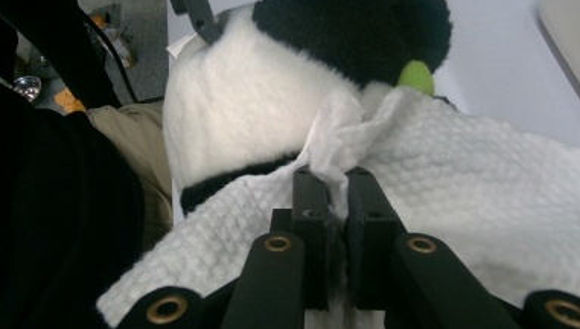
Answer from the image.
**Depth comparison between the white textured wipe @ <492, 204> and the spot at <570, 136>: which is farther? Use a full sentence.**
Of the white textured wipe @ <492, 204> and the spot at <570, 136>, the one with the larger depth is the spot at <570, 136>.

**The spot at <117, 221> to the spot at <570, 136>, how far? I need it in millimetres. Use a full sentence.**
The estimated distance from the spot at <570, 136> to the spot at <117, 221> is 397 mm.

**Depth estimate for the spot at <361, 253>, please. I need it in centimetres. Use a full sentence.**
In this image, the depth of the spot at <361, 253> is roughly 7.4 cm.

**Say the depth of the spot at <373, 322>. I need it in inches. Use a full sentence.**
Seen from the camera, the spot at <373, 322> lies at a depth of 3.3 in.

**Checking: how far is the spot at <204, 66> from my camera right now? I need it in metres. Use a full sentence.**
Relative to the camera, the spot at <204, 66> sits at a depth of 0.145 m.

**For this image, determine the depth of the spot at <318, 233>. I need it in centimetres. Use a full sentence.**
From where the picture was taken, the spot at <318, 233> is about 7.6 cm away.

